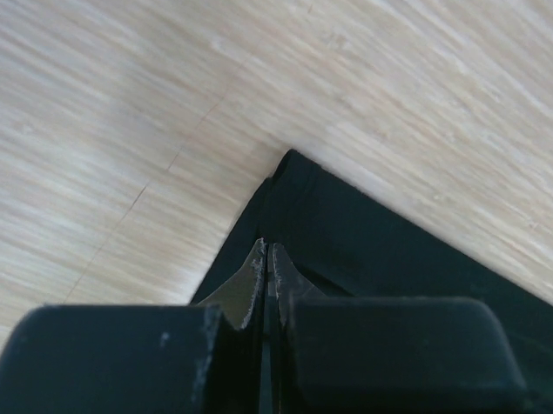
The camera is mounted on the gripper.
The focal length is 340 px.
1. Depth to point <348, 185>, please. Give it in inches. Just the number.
8.1
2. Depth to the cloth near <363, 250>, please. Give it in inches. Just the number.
8.5
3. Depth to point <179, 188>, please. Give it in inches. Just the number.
7.5
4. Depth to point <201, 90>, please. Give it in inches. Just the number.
7.1
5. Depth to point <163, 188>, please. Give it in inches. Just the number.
7.5
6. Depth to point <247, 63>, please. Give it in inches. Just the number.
7.1
